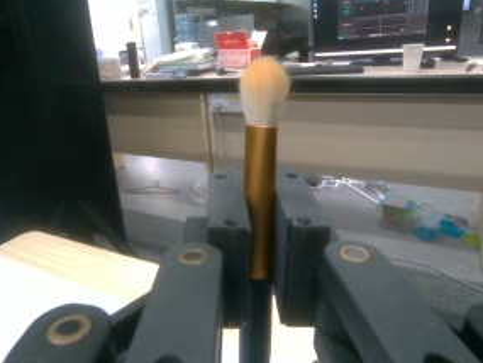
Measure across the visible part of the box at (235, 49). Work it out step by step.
Real size ≈ 21.2 cm
Endpoints: (217, 49), (260, 49)
Size in pixels = 260 - 217 = 43 px
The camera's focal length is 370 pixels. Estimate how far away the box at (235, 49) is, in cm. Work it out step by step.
Distance = focal length * real size / size in pixels = 370 * 21.2 / 43 = 182.4 cm
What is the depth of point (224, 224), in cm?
7.8
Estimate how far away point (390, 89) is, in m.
0.901
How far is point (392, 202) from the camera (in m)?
1.747
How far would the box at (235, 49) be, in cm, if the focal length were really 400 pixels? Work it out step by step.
Distance = focal length * real size / size in pixels = 400 * 21.2 / 43 = 197.2 cm
